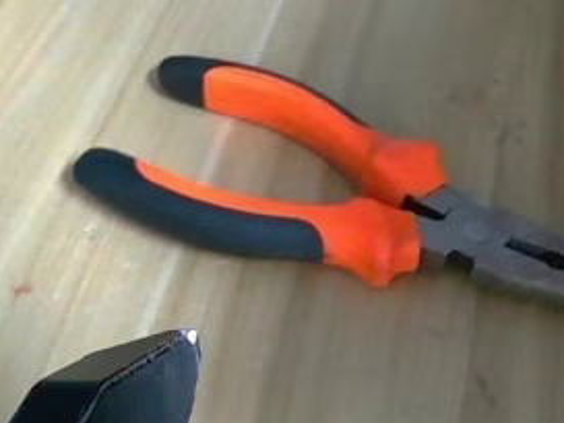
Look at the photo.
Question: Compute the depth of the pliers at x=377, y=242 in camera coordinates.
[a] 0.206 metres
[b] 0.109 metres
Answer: a

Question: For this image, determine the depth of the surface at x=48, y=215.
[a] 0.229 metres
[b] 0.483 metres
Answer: a

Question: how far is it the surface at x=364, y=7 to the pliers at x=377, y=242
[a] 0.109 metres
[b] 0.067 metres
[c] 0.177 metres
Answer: a

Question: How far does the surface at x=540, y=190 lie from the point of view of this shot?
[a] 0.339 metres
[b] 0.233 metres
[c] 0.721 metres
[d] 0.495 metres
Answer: b

